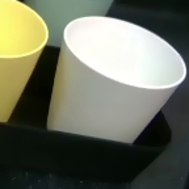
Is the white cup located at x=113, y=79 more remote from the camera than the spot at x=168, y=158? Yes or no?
no
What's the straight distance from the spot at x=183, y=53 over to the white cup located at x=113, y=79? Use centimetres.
Estimated: 27.4 cm.
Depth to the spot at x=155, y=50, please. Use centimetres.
About 31.8 cm.
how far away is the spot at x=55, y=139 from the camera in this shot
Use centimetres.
The camera is 28.8 cm from the spot at x=55, y=139.
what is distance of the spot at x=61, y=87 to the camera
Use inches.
Its depth is about 11.5 in.
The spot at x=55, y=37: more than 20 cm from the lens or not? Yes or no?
yes
